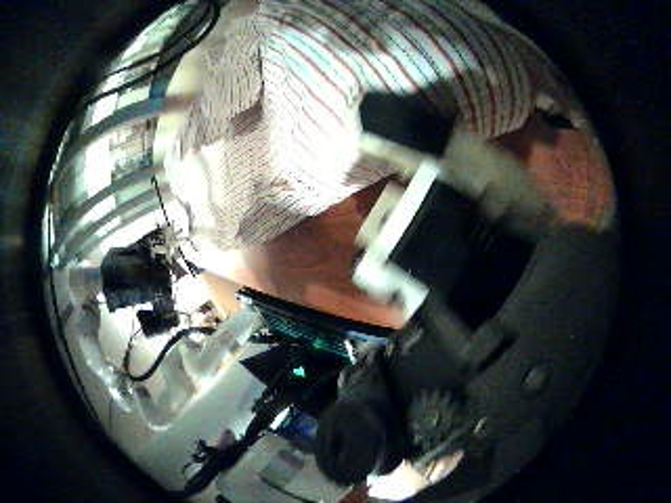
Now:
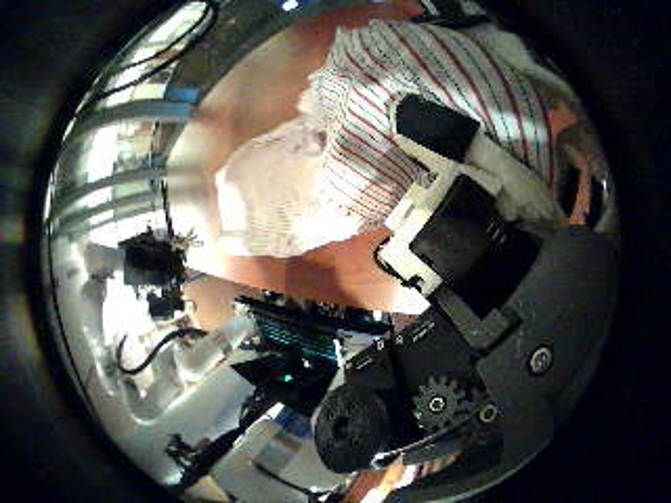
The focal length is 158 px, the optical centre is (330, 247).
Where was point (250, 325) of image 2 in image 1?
[256, 319]
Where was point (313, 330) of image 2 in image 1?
[320, 327]
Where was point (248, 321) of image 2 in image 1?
[253, 315]
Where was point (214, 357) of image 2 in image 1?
[223, 355]
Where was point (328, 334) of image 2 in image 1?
[336, 333]
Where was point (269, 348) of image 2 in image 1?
[279, 340]
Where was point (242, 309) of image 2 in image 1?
[246, 302]
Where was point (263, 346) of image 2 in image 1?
[272, 338]
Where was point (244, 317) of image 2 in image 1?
[249, 310]
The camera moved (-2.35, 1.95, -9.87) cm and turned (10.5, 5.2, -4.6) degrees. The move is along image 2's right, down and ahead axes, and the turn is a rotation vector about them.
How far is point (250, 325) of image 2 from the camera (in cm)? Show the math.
Same point in image 1: (256, 319)
Lens distortion: too large to triangulate
Estimated depth ≈ 51.2 cm
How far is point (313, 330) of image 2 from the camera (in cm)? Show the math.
Same point in image 1: (320, 327)
Lens distortion: small
With the camera's turn undone = (320, 327) rotated by (-10.5, -5.2, 4.6) degrees = (295, 367)
Parallax in y = 367 - 330 = 37 px
Pixels from centre = 367 - 247 = 120 px
Depth = (focal length · move down - pixels from centre · move ahead) / parallax = (158 · 1.95 - 120 · (-9.87)) / 37 = (308.1 - (-1184.4)) / 37 = 1492.5 / 37 = 40.3 cm
